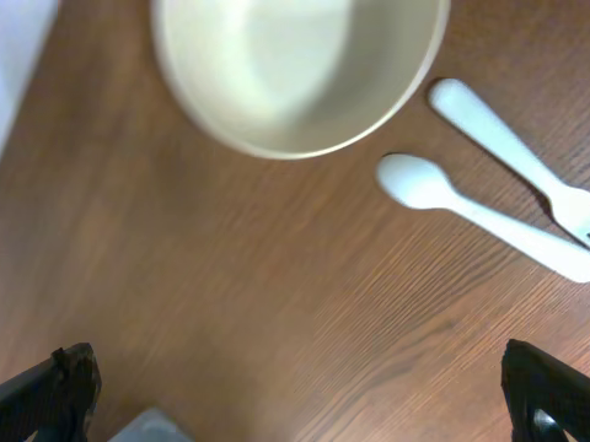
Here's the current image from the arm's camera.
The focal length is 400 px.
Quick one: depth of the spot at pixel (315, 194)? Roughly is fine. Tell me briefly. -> Roughly 31 cm.
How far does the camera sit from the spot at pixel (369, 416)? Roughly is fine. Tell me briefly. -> Approximately 33 cm.
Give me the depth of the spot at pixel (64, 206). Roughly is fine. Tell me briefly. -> Maybe 38 cm.
